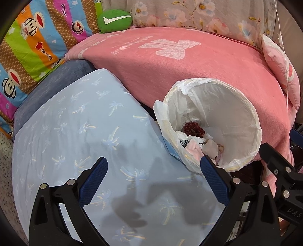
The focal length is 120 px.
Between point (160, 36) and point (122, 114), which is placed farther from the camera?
point (160, 36)

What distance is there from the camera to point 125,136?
9.26 inches

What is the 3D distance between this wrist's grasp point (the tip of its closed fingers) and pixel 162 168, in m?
0.08

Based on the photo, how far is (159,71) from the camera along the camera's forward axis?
1.189 feet

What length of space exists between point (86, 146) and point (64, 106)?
0.21 meters

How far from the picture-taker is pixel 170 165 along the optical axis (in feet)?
0.64

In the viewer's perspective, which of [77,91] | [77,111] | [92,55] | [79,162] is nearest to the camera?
[79,162]

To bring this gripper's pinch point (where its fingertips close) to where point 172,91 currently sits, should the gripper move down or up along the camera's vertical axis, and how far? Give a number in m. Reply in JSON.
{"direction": "up", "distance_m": 0.111}

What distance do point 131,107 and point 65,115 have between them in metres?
0.22

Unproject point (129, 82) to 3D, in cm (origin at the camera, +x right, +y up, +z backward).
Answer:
(-11.2, 18.6, -49.2)

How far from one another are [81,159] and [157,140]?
170 millimetres

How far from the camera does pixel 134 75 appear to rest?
0.44 metres

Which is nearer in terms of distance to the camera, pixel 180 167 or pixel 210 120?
pixel 180 167

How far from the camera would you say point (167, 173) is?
18.8cm

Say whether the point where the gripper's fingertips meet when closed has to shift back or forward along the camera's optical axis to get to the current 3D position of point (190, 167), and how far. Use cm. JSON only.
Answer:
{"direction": "forward", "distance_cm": 4.3}

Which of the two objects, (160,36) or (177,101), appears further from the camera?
(160,36)

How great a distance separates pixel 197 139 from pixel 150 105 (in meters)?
0.25

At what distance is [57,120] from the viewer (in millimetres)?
282

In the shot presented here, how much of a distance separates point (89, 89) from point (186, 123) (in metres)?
0.38

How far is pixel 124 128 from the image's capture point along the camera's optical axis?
247 mm

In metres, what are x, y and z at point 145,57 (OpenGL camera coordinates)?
(-0.031, 0.234, -0.364)

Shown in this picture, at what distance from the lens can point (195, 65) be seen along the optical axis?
0.31 meters

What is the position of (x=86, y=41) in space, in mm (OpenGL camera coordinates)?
(-596, 724, -699)

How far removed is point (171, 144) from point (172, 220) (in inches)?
5.32

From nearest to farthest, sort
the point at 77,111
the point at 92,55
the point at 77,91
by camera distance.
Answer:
1. the point at 77,111
2. the point at 77,91
3. the point at 92,55

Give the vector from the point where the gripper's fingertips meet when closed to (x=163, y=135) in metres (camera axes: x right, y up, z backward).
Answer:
(0.018, 0.014, -0.080)

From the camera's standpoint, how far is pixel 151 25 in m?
0.80
